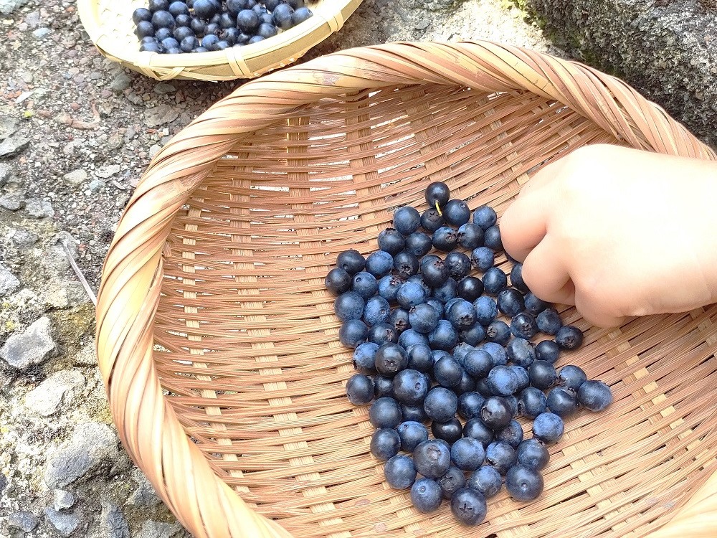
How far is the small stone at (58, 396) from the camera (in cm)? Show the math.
Opposite edges: (28, 409), (84, 375)
True size ≈ 2.6 cm
Apparent size = sqrt((84 - 28)^2 + (409 - 375)^2) = 66 px
Focal length ≈ 650 px
Depth = focal length * true size / apparent size = 650 * 2.6 / 66 = 25.6 cm
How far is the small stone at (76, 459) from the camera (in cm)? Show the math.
Opposite edges: (43, 478), (116, 435)
True size ≈ 3.3 cm
Apparent size = sqrt((116 - 43)^2 + (478 - 435)^2) = 85 px
Depth = focal length * true size / apparent size = 650 * 3.3 / 85 = 25.2 cm
